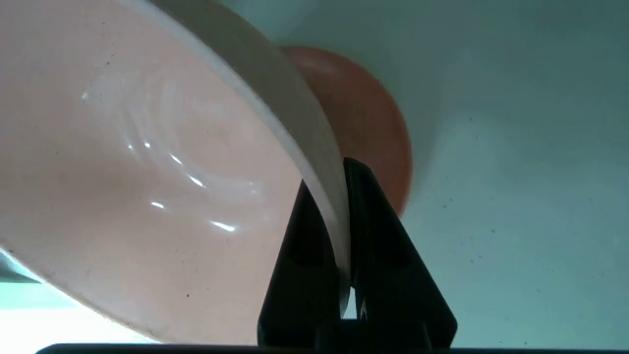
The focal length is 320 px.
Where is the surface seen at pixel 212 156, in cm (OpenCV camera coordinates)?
(-4.6, -1.0, 14.8)

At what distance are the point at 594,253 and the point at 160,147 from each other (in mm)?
227

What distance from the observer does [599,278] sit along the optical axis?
0.164m

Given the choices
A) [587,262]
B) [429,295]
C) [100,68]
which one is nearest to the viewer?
[429,295]

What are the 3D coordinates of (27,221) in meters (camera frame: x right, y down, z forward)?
(-0.126, 0.019, 0.140)

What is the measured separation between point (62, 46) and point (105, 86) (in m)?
0.019

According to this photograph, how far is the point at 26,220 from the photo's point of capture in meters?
0.140

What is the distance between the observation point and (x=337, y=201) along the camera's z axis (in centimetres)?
7.9

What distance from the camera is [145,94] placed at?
0.439ft

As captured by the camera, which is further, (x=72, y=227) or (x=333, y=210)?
(x=72, y=227)

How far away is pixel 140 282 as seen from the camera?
0.154 metres

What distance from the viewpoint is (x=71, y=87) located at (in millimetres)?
132

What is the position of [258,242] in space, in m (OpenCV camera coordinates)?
(-0.025, 0.030, 0.149)

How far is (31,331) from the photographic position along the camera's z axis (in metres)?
0.303

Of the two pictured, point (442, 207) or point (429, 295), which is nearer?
point (429, 295)

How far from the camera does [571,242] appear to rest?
173 mm

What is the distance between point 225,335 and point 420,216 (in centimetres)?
12.2

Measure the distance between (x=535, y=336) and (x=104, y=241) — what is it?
8.52 inches

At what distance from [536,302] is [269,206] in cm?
14.4

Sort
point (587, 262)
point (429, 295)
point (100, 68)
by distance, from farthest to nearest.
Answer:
point (587, 262)
point (100, 68)
point (429, 295)

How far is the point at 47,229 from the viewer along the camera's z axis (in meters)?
0.144

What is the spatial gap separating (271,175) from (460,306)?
12.3cm

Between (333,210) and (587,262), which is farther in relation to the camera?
(587,262)
